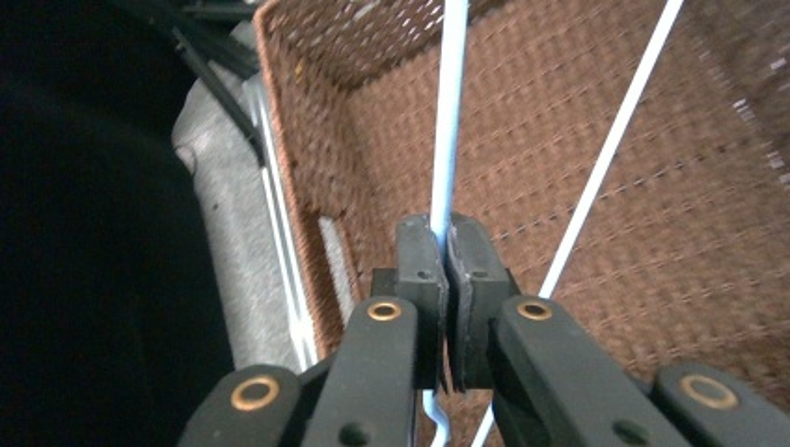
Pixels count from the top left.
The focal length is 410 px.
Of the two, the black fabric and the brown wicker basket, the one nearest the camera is the brown wicker basket.
